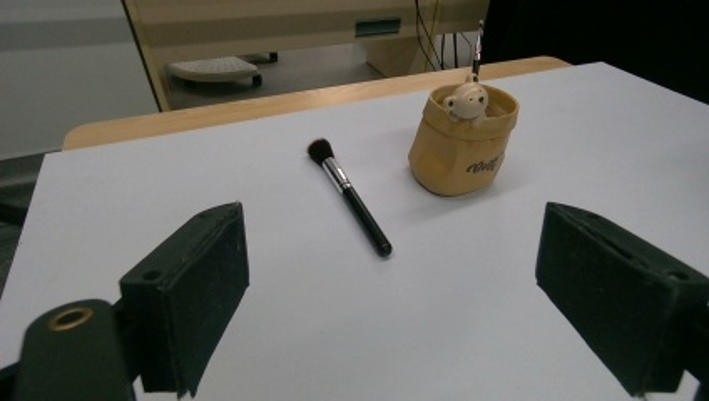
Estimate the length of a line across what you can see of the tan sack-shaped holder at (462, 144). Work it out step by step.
True size: about 7.6 cm
Edge pixels: (419, 125), (503, 153)
Apparent size = sqrt((503 - 419)^2 + (153 - 125)^2) = 89 px
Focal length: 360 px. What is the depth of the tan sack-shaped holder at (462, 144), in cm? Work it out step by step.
Distance = focal length * true size / apparent size = 360 * 7.6 / 89 = 30.7 cm
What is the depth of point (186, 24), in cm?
124.4
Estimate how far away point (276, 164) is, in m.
0.354
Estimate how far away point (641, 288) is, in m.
0.066
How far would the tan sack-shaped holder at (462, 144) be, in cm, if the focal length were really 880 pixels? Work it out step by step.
Distance = focal length * true size / apparent size = 880 * 7.6 / 89 = 75.1 cm
